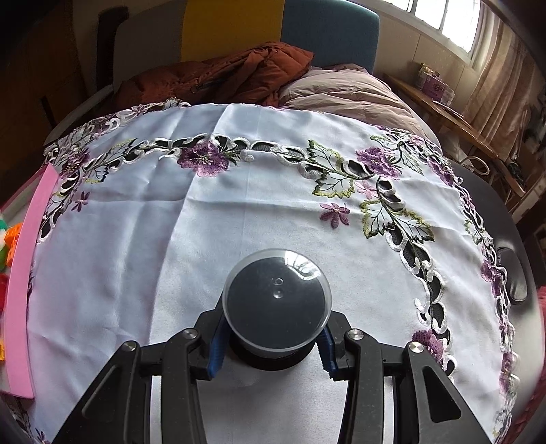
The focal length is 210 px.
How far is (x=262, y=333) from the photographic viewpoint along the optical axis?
0.232 ft

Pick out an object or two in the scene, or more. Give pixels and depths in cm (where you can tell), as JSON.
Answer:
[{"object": "clear lid", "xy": [276, 302]}, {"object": "rust-brown jacket", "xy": [222, 75], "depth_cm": 41.8}, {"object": "white embroidered cloth", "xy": [171, 239], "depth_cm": 15.0}]

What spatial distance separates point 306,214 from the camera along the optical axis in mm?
177

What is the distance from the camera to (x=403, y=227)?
0.586ft

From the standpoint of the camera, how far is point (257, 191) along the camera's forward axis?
0.605 ft

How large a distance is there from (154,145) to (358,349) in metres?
0.277

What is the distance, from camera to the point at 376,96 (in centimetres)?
35.7

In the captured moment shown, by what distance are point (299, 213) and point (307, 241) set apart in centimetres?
2.8

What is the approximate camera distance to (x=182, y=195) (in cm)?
17.4

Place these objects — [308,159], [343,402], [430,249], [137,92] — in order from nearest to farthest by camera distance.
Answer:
[343,402]
[430,249]
[308,159]
[137,92]

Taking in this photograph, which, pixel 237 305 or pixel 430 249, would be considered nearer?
pixel 237 305

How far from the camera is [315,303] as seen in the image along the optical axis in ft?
0.253

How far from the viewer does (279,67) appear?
0.405 m

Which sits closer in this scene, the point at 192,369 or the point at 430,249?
the point at 192,369

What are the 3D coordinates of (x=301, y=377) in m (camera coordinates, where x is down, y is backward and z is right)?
(0.086, -0.109, 0.019)

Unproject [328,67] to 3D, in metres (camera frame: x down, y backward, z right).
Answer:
(-0.632, -0.558, 0.208)

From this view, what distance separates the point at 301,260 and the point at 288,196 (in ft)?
0.358

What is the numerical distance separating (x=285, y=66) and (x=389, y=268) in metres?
0.542
